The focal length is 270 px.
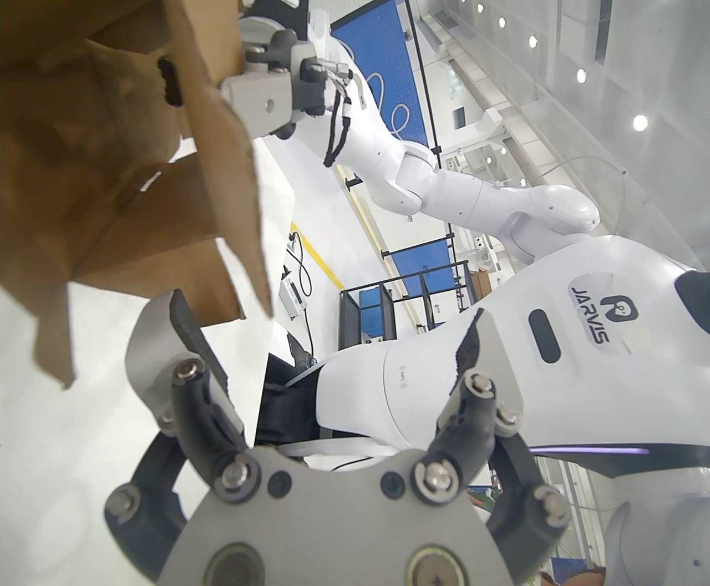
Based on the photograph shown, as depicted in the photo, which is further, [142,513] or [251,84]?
[251,84]

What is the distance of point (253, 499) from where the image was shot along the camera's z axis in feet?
0.17

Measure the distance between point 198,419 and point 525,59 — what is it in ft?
20.73

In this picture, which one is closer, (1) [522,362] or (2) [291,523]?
(2) [291,523]

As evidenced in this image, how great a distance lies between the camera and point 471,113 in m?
4.91

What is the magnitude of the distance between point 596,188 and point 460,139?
2.44m

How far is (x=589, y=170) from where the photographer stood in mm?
3612

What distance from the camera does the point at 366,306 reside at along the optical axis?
101.36 inches

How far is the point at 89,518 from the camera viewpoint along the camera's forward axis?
187 millimetres

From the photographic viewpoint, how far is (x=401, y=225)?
3824 millimetres

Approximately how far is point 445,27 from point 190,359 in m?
7.44

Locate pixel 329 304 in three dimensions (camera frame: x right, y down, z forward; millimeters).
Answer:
(-80, 59, 2181)

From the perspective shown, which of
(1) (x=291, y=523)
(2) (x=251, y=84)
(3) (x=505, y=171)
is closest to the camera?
(1) (x=291, y=523)

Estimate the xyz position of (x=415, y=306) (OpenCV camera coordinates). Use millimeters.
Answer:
(1177, 129, 4137)

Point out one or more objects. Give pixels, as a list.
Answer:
- carton (111, 183)

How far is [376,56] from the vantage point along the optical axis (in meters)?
2.27

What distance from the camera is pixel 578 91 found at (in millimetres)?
3386

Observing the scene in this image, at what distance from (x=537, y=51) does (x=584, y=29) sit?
2.969ft
